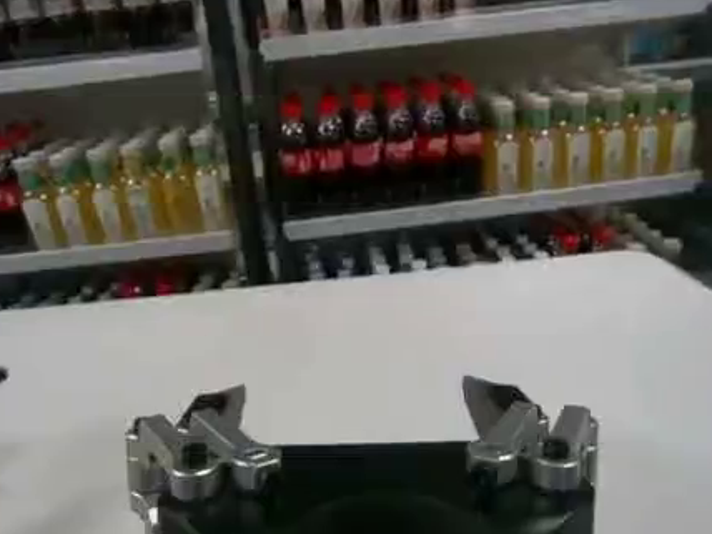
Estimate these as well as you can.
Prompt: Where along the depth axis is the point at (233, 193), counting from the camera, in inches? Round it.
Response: 40in.

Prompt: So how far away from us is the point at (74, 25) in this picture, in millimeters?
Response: 1061mm.

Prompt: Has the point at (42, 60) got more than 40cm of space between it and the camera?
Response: Yes.

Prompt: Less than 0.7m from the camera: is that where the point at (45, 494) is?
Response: Yes.

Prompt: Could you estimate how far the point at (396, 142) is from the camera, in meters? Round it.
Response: 1.13m.

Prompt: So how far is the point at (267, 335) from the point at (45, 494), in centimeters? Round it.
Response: 24cm.

